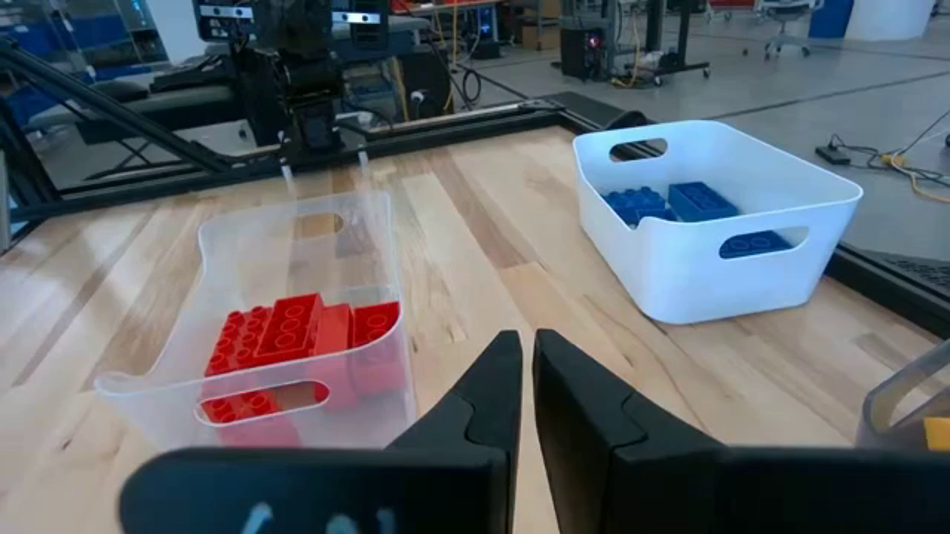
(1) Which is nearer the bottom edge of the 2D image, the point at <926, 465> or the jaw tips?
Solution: The point at <926, 465>
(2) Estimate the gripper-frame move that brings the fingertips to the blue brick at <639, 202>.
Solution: 13.1cm to the right; 4.1cm down; 32.9cm forward
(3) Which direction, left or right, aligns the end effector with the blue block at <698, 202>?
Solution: Right
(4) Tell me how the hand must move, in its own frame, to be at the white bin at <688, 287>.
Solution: 12.2cm to the right; 6.4cm down; 18.7cm forward
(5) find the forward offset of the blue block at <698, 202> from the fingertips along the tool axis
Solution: 31.8cm
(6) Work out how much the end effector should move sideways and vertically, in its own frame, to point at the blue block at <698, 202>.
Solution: 18.0cm to the right; 3.9cm down
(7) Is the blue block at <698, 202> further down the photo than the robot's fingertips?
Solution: No
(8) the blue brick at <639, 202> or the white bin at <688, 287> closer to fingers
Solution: The white bin
